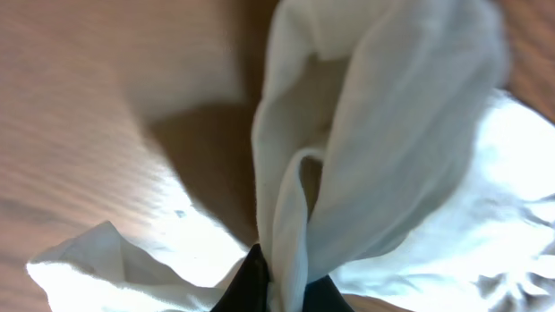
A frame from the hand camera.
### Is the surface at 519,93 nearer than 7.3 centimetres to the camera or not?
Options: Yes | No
No

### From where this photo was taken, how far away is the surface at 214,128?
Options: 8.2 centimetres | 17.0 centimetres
17.0 centimetres

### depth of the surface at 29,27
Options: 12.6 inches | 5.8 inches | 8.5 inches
5.8 inches

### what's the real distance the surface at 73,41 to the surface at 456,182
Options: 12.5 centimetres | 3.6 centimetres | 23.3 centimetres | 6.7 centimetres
23.3 centimetres

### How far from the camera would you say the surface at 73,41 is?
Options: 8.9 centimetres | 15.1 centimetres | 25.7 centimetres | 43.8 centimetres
15.1 centimetres

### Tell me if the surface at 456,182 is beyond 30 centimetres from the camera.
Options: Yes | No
No

